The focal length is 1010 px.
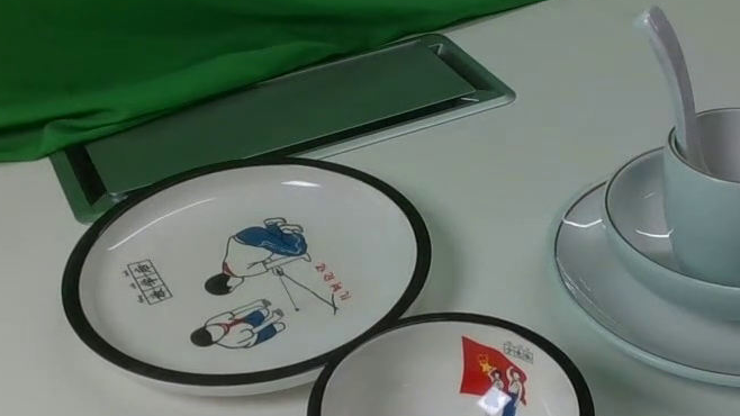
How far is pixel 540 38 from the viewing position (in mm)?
779

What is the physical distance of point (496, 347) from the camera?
1.450 ft

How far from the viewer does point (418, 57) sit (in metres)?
0.76

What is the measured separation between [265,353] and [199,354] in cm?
3.3

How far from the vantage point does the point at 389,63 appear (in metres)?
0.75

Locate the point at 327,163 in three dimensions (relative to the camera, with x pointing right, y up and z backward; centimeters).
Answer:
(-2.5, 2.6, -60.9)

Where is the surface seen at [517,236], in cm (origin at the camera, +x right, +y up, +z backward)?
(8.5, -1.6, -58.1)

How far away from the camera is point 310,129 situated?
2.236ft

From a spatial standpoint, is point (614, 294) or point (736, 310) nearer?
point (736, 310)

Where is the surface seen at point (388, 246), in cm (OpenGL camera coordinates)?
(1.0, -2.1, -56.0)

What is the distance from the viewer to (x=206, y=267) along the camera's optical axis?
56.2 centimetres

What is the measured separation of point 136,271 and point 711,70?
0.43m

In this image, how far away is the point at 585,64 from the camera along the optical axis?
743 millimetres

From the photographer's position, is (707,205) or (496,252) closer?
(707,205)

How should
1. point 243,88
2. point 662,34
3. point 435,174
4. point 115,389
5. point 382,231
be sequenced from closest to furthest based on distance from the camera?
point 662,34
point 115,389
point 382,231
point 435,174
point 243,88

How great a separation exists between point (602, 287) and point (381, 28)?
1.067ft

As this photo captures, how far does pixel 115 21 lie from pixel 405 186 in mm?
228

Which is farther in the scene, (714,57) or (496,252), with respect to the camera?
(714,57)

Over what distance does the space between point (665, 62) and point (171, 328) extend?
27.6cm

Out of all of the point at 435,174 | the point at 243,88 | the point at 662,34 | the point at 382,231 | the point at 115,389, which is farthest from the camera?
the point at 243,88

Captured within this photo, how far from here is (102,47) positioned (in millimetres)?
698

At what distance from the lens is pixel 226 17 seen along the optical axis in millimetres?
725

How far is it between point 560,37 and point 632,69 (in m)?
0.07
